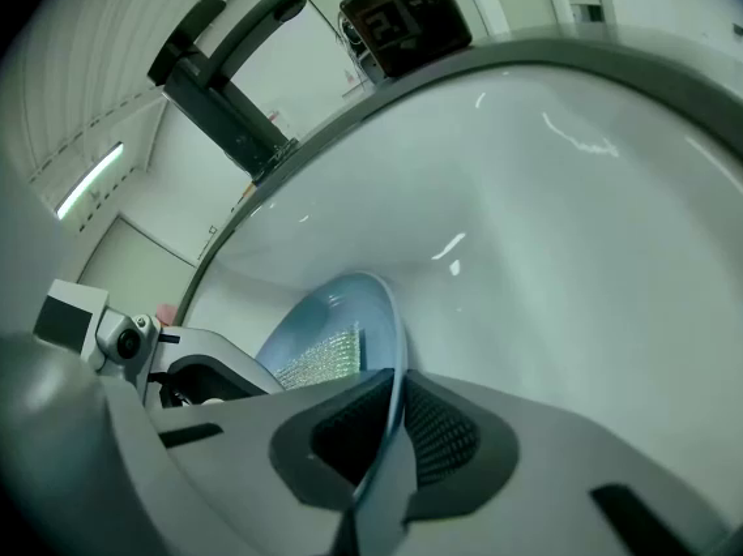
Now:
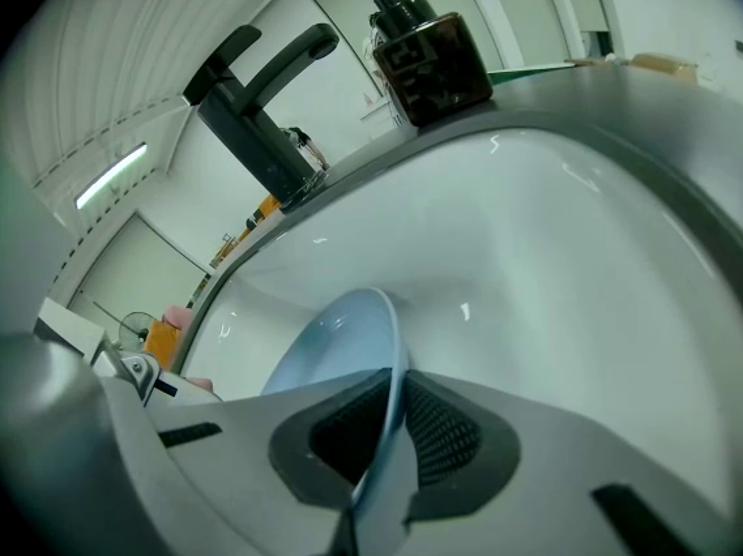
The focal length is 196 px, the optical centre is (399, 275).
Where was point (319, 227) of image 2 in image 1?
[293, 196]
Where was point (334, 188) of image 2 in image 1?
[305, 149]
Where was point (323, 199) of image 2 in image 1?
[293, 163]
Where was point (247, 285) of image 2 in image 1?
[229, 269]
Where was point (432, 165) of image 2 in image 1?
[409, 114]
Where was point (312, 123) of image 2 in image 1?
[293, 104]
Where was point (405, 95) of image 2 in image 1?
[376, 46]
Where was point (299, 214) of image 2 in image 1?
[271, 184]
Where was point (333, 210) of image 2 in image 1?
[306, 175]
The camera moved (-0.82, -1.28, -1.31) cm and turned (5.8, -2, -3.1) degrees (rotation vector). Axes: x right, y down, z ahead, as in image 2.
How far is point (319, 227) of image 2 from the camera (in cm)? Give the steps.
Match in image 1: (293, 196)
Lens distortion: too large to triangulate
Estimated depth ~ 18.1 cm
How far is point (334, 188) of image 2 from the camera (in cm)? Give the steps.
Match in image 1: (305, 149)
Lens distortion: too large to triangulate
Estimated depth ~ 15.5 cm
